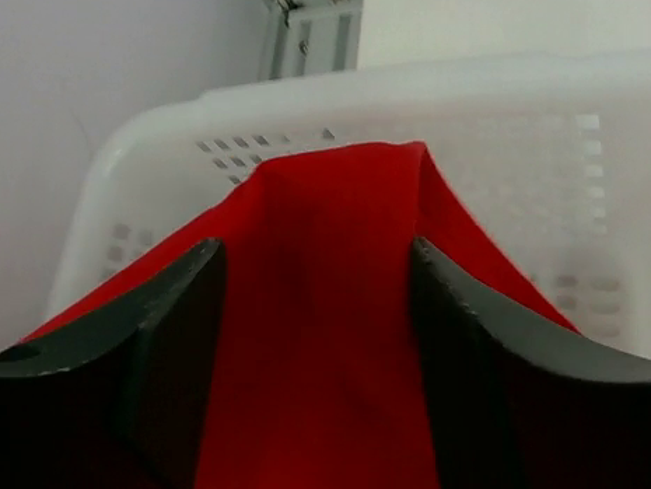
side-to-side offset of the red trousers at (321,432) from fingertips Answer: right by 0.3 cm
Should you shift left or right to be lined up with the white perforated basket at (637,194)? Answer: right
How far in front of the tool tip does the white perforated basket at (637,194) sit along the gripper's pointing direction, ignoring sideways offset? Answer: 3.5 cm
